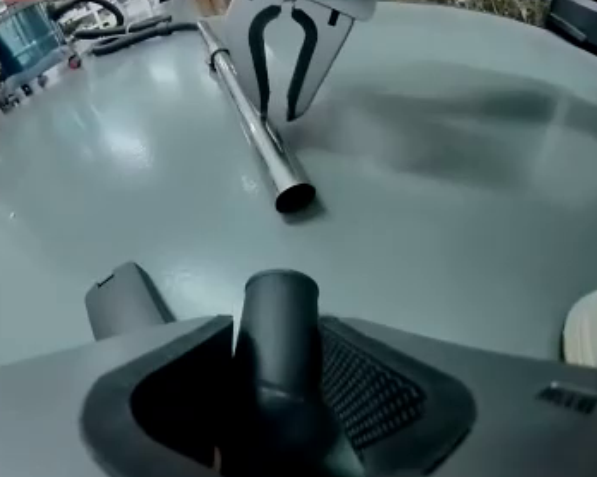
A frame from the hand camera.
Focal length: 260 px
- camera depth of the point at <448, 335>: 14 centimeters
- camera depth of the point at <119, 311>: 12 centimeters
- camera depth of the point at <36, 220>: 21 centimeters
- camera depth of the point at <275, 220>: 19 centimeters
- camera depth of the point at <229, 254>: 18 centimeters
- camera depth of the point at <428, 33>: 41 centimeters
